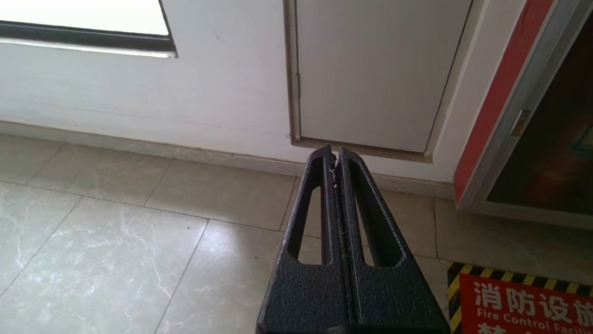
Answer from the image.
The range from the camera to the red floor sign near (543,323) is 1099 mm.
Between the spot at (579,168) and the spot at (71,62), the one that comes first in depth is the spot at (579,168).
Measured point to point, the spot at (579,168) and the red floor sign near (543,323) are 510 mm apart.
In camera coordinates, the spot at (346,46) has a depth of 1141 mm.
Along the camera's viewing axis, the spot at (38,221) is 1433 mm out.
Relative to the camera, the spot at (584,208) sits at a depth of 1110 mm.
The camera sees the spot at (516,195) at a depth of 1138 mm.
